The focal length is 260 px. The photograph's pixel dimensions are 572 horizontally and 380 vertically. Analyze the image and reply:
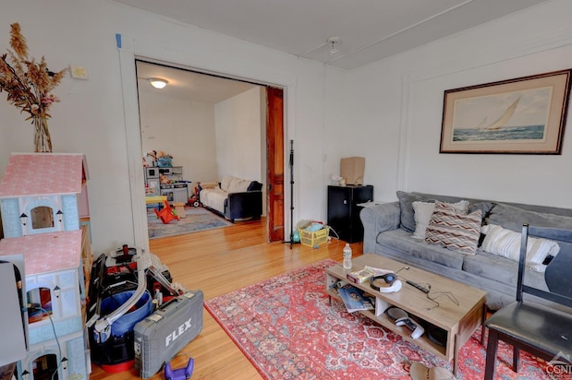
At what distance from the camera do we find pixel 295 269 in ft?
9.99

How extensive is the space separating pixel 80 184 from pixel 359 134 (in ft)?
12.5

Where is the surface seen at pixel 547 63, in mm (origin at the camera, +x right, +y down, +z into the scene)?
(2527, -1228, 2521)

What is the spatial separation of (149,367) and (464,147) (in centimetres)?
369

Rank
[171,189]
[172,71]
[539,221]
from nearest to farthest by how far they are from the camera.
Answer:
[539,221] → [172,71] → [171,189]

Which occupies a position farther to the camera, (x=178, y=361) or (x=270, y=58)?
(x=270, y=58)

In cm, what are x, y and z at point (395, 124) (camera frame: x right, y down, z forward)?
(161, -97, 381)

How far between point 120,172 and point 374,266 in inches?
103

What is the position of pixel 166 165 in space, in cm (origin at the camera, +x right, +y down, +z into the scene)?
(-322, -66, 699)

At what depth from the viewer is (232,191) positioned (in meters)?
5.88

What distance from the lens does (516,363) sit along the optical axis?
5.20 ft

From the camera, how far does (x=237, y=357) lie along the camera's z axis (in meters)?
1.75

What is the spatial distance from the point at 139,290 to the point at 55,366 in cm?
56

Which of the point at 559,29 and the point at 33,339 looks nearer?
the point at 33,339

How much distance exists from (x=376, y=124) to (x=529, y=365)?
10.6 feet

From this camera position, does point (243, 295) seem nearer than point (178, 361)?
No

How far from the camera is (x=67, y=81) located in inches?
92.2

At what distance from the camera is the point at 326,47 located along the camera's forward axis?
11.5ft

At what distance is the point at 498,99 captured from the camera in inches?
111

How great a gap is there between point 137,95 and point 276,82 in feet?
5.88

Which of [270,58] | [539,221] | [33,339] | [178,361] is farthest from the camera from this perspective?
[270,58]

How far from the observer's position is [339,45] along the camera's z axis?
11.3 ft

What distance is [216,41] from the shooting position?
10.1 feet
